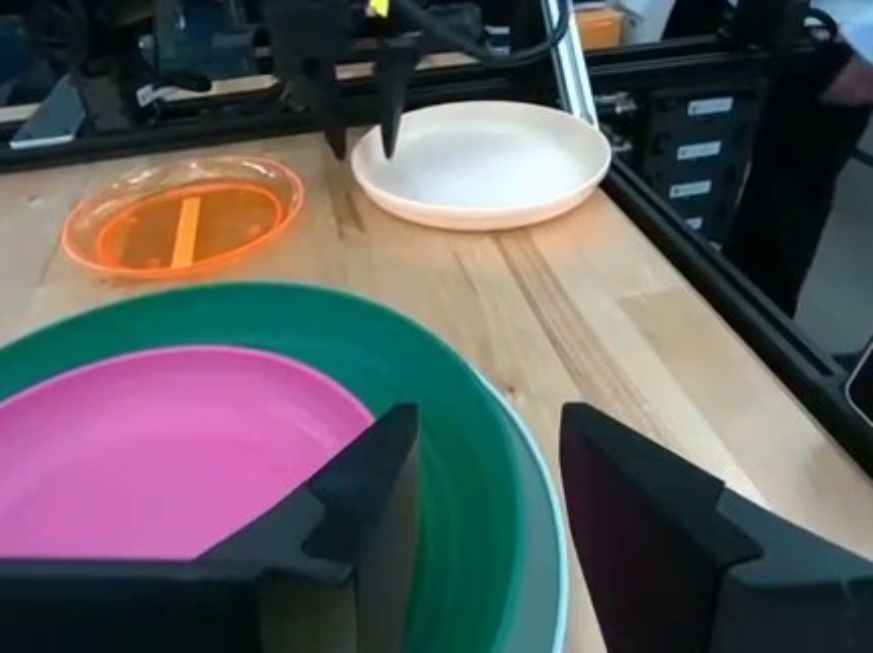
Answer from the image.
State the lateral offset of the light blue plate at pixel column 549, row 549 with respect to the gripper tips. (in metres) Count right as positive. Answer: 0.03
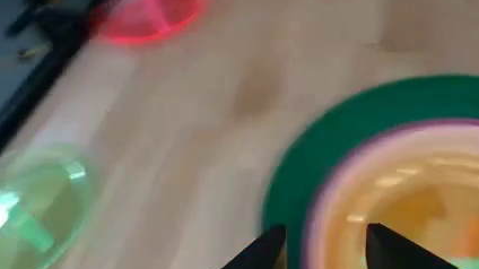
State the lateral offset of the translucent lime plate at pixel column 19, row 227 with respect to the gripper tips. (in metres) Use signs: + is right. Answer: -0.25
